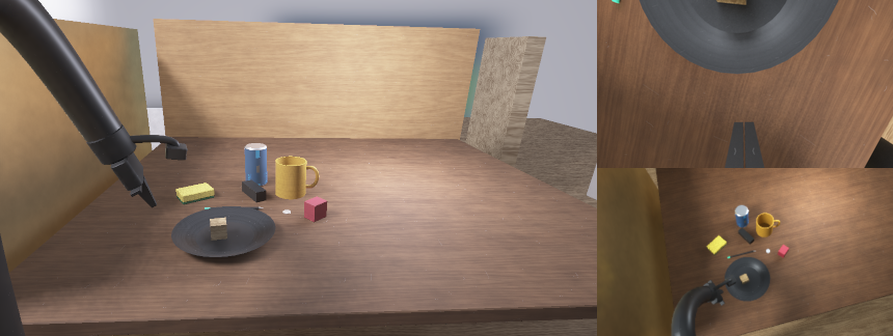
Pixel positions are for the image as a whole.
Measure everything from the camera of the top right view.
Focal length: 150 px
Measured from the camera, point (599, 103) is 22.1 cm away.
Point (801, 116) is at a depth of 20.5 cm.
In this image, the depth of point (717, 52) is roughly 18.2 cm.
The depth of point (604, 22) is 19.9 cm.
